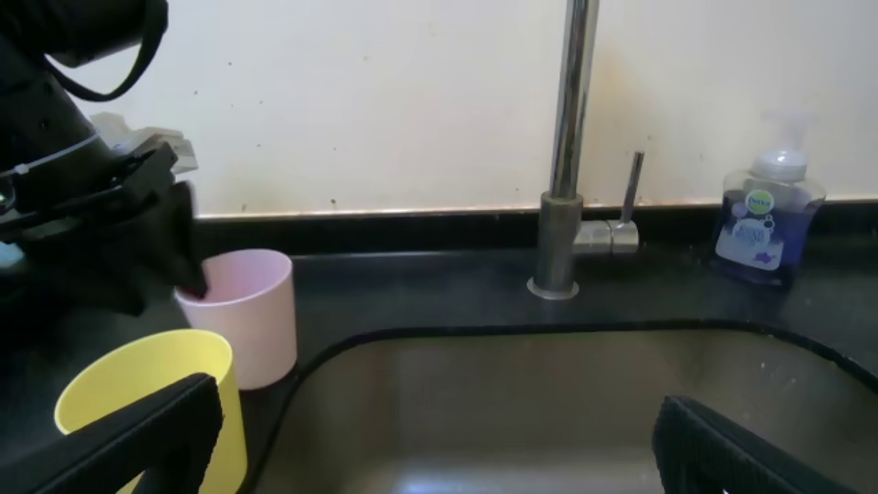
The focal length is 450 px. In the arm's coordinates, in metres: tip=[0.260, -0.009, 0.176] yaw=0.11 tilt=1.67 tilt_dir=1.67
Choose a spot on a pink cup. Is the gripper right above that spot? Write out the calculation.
Pink cup: at (244, 310)
Going straight down, the gripper lands: below the picture
Gap right in the picture ≈ -0.135 m
Gap up in the picture ≈ 0.144 m
Picture right, in the arm's axes = (cos(yaw), sin(yaw)) = (cos(0.11), sin(0.11)) = (0.994, 0.110)
Picture up, in the arm's axes = (-sin(yaw), cos(yaw)) = (-0.110, 0.994)
Move = gap right * picture right + gap up * picture up = -0.135 * (0.994, 0.110) + 0.144 * (-0.110, 0.994) = (-0.150, 0.128) m
Goal = tip + move = (0.260, -0.009) + (-0.150, 0.128) = (0.110, 0.119) m
Distance to move = sqrt((-0.150)^2 + 0.128^2) = 0.197 m
Lined up (within 0.02 m)? 0.197 >= 0.02, so no
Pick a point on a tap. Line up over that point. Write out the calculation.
Tap: at (571, 238)
Going straight down, the gripper lands: below the picture
Gap right in the picture ≈ 0.082 m
Gap up in the picture ≈ 0.251 m
Picture right, in the arm's axes = (cos(yaw), sin(yaw)) = (cos(0.11), sin(0.11)) = (0.994, 0.110)
Picture up, in the arm's axes = (-sin(yaw), cos(yaw)) = (-0.110, 0.994)
Move = gap right * picture right + gap up * picture up = 0.082 * (0.994, 0.110) + 0.251 * (-0.110, 0.994) = (0.054, 0.259) m
Goal = tip + move = (0.260, -0.009) + (0.054, 0.259) = (0.314, 0.250) m
Distance to move = sqrt(0.054^2 + 0.259^2) = 0.265 m
Lined up to begin with (within 0.02 m)? 0.265 >= 0.02, so no
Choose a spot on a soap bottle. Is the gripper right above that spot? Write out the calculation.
Soap bottle: at (773, 199)
Going straight down, the gripper lands: below the picture
Gap right in the picture ≈ 0.246 m
Gap up in the picture ≈ 0.277 m
Picture right, in the arm's axes = (cos(yaw), sin(yaw)) = (cos(0.11), sin(0.11)) = (0.994, 0.110)
Picture up, in the arm's axes = (-sin(yaw), cos(yaw)) = (-0.110, 0.994)
Move = gap right * picture right + gap up * picture up = 0.246 * (0.994, 0.110) + 0.277 * (-0.110, 0.994) = (0.214, 0.302) m
Goal = tip + move = (0.260, -0.009) + (0.214, 0.302) = (0.474, 0.293) m
Distance to move = sqrt(0.214^2 + 0.302^2) = 0.370 m
Lined up (within 0.02 m)? 0.370 >= 0.02, so no
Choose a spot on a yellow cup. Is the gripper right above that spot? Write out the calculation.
Yellow cup: at (147, 364)
Going straight down, the gripper lands: below the picture
Gap right in the picture ≈ -0.173 m
Gap up in the picture ≈ 0.102 m
Picture right, in the arm's axes = (cos(yaw), sin(yaw)) = (cos(0.11), sin(0.11)) = (0.994, 0.110)
Picture up, in the arm's axes = (-sin(yaw), cos(yaw)) = (-0.110, 0.994)
Move = gap right * picture right + gap up * picture up = -0.173 * (0.994, 0.110) + 0.102 * (-0.110, 0.994) = (-0.183, 0.082) m
Goal = tip + move = (0.260, -0.009) + (-0.183, 0.082) = (0.077, 0.073) m
Distance to move = sqrt((-0.183)^2 + 0.082^2) = 0.201 m
Lined up (within 0.02 m)? 0.201 >= 0.02, so no
